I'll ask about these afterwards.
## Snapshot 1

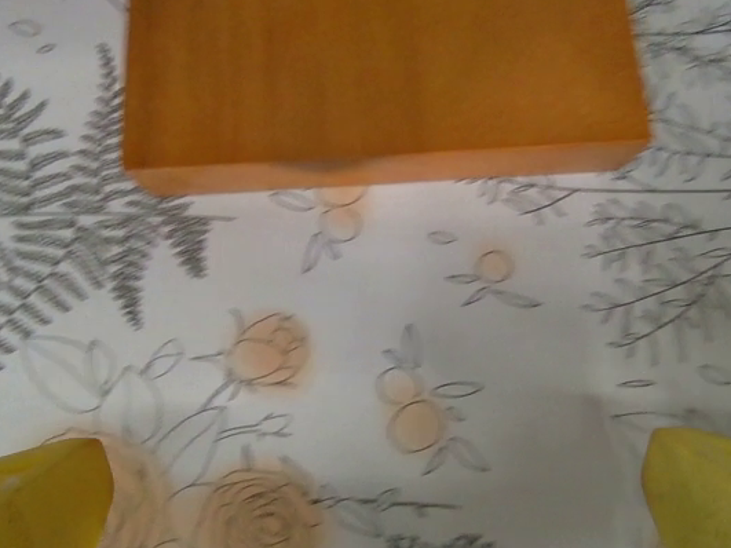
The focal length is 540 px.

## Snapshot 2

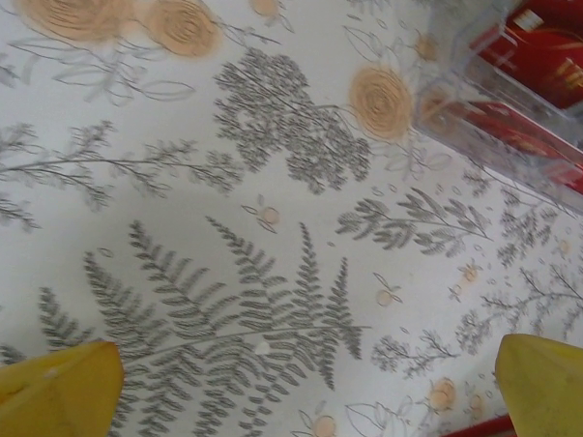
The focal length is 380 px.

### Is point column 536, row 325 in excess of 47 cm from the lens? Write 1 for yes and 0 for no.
0

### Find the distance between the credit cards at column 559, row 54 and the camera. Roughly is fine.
Somewhere near 20 cm.

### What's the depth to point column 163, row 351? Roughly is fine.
That's 15 cm.

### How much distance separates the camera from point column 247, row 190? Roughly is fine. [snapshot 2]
17 cm.

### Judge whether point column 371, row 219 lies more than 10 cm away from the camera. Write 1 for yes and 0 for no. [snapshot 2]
1

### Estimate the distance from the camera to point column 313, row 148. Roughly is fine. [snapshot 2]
Somewhere near 18 cm.

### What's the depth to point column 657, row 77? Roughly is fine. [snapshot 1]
It's about 14 cm away.

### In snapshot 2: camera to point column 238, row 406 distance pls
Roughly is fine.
Point column 238, row 406 sits about 16 cm away.

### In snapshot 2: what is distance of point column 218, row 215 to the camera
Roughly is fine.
Looks like 16 cm.

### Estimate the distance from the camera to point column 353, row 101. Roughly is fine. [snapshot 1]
Around 12 cm.

